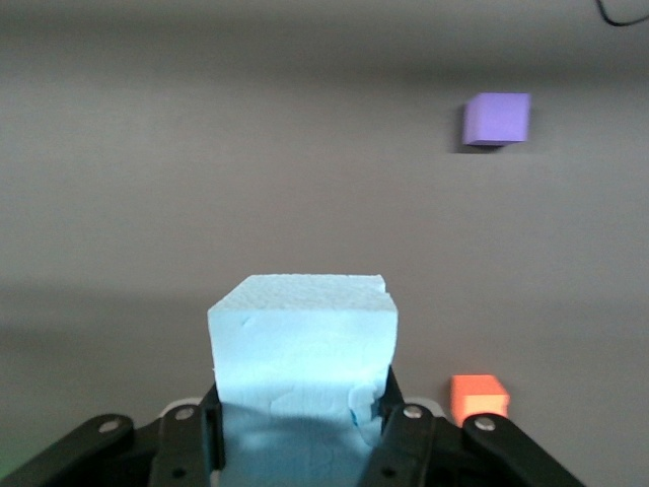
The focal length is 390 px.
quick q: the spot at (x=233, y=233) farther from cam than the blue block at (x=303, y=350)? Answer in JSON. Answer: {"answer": true}
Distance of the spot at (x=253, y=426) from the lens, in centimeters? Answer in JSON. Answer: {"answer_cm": 13.4}
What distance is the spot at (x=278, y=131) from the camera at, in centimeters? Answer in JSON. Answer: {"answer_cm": 57.4}
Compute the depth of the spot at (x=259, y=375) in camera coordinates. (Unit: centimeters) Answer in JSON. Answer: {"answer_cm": 13.3}
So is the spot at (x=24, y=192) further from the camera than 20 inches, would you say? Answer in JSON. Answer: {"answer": true}
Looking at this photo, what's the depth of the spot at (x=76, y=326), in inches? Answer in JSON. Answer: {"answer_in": 24.9}
